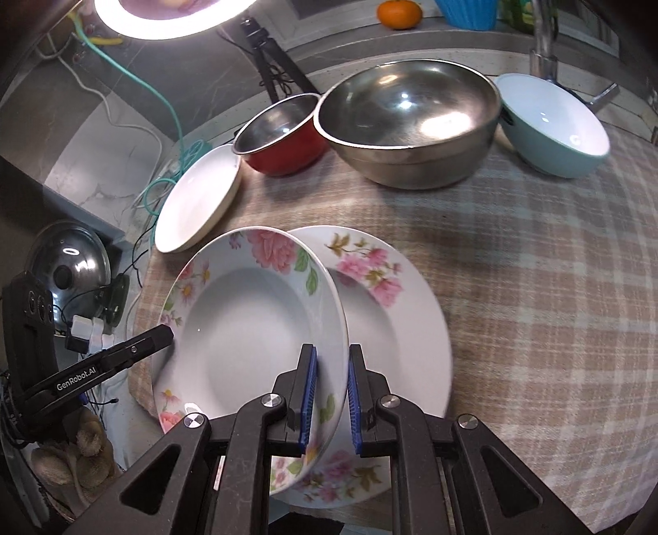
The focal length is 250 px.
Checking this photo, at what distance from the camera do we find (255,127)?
258mm

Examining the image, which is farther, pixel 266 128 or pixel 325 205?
pixel 266 128

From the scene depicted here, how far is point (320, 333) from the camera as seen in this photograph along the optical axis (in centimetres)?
12.9

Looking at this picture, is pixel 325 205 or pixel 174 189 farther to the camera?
pixel 174 189

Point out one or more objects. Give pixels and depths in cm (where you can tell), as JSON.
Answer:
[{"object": "light blue bowl", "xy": [554, 123]}, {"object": "pot lid", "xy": [69, 263]}, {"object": "checked cloth", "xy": [534, 288], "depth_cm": 13.2}, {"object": "plate", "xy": [251, 324], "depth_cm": 16.8}, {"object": "large steel bowl", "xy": [411, 119], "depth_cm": 18.1}]

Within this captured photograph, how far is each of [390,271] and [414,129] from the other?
133mm

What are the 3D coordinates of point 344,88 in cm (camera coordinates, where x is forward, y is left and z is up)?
(17.9, -1.3, 17.9)

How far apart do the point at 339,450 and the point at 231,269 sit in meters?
0.143

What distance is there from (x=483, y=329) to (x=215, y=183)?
0.377 m

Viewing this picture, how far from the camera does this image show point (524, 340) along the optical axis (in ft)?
0.415

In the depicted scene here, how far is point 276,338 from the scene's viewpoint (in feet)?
0.512

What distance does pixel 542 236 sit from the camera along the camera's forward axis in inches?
5.39

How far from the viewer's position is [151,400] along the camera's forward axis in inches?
10.14

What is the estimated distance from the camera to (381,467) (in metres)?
0.115

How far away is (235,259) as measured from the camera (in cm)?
17.2

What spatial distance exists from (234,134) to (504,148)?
0.468 meters

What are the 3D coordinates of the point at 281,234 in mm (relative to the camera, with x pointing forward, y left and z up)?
(144, 29, 30)

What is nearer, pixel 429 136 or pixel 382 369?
pixel 382 369
